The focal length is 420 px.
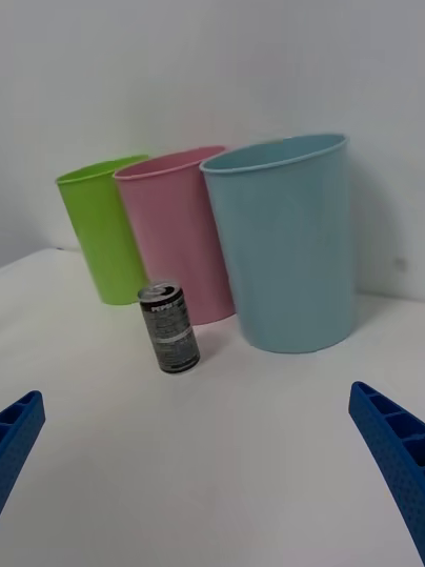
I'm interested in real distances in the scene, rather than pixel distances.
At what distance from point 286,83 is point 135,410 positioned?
43.2cm

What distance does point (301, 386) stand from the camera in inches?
17.19

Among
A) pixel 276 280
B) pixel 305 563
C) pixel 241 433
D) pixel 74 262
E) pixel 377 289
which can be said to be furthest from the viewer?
pixel 74 262

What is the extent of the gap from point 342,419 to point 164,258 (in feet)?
0.98

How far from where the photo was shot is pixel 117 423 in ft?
1.44

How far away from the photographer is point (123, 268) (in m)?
0.68

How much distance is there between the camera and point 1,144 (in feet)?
3.31

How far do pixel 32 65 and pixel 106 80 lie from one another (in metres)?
0.22

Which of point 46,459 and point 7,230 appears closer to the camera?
point 46,459

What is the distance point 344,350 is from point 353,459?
0.15 metres

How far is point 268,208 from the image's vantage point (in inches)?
16.33

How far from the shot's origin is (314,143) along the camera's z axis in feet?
1.64

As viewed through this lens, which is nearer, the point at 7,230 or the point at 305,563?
the point at 305,563

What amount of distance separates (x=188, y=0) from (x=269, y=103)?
176 mm

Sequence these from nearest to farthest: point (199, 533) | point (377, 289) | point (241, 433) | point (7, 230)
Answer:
point (199, 533)
point (241, 433)
point (377, 289)
point (7, 230)

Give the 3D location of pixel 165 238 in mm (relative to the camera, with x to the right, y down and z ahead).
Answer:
(-61, -59, 542)

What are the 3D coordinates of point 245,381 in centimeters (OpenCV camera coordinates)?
(3.7, 10.9, 46.3)

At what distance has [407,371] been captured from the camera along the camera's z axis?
1.399 feet

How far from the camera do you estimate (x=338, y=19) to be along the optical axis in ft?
1.48

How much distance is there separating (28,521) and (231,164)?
435 mm

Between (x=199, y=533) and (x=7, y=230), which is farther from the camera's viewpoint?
(x=7, y=230)

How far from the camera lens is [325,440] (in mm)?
368

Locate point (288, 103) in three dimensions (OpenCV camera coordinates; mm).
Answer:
(96, -228, 525)
